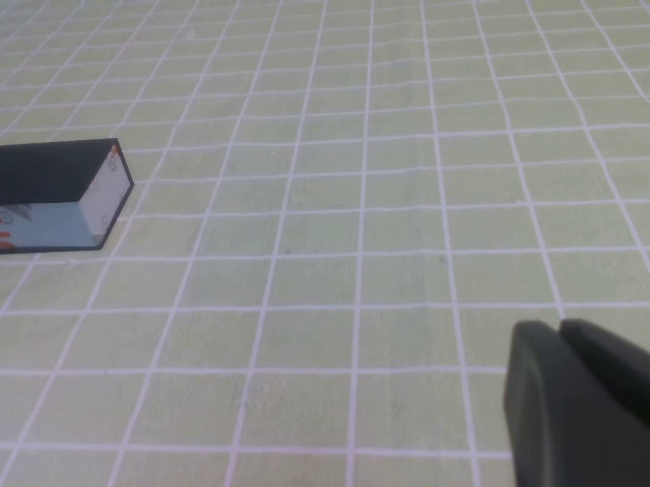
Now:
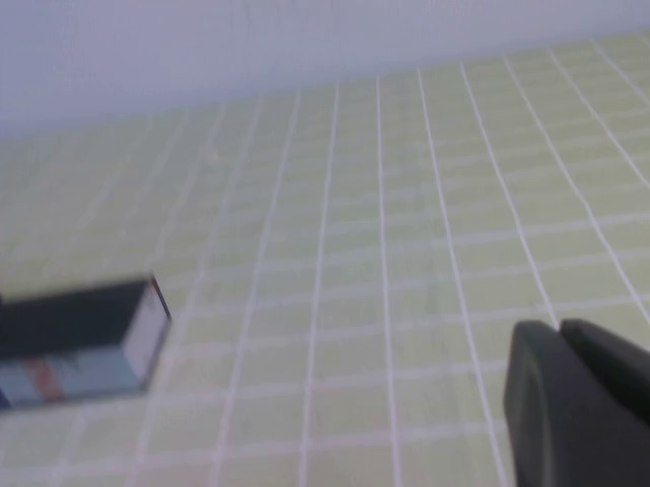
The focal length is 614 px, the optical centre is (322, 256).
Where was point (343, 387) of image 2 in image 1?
[310, 262]
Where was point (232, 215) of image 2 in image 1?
[207, 90]
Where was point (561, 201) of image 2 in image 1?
[554, 105]
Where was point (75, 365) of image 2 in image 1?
[26, 215]
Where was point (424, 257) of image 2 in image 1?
[406, 147]
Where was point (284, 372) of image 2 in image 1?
[250, 245]
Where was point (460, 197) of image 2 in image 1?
[451, 93]
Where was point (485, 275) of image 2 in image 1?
[468, 169]
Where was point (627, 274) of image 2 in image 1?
[613, 178]
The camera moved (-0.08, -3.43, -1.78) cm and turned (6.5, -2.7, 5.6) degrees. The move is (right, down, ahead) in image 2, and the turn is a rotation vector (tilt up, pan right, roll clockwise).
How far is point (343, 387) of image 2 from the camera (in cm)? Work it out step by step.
In image 1: (310, 262)
Lens distortion: small
Corrected for the turn = (310, 262) rotated by (-6.5, 2.7, -5.6) degrees = (343, 332)
Parallax in y = 332 − 387 = -55 px
Pixels from centre = 332 − 256 = 76 px
Depth = (focal length × move down − pixels from centre × move ahead) / parallax = (614 × (-3.43) − 76 × (-1.78)) / (-55) = (-2106.02 − (-135.28)) / (-55) = -1970.74 / (-55) = 35.8 cm
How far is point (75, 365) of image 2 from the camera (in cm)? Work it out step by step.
In image 1: (26, 215)
Lens distortion: small
Corrected for the turn = (26, 215) rotated by (-6.5, 2.7, -5.6) degrees = (61, 312)
Parallax in y = 312 − 365 = -53 px
Pixels from centre = 312 − 256 = 56 px
Depth = (focal length × move down − pixels from centre × move ahead) / parallax = (614 × (-3.43) − 56 × (-1.78)) / (-53) = (-2106.02 − (-99.68)) / (-53) = -2006.34 / (-53) = 37.9 cm
